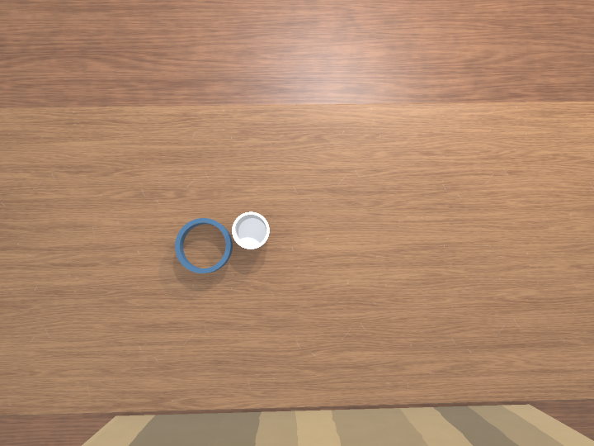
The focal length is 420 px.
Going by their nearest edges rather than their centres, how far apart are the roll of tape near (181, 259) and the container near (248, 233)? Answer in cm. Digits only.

0.7

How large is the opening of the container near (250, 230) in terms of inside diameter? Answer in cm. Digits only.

5.3

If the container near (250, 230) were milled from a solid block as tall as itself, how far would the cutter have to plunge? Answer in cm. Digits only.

3.1

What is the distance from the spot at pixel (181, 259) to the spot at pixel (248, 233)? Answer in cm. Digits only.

11.8

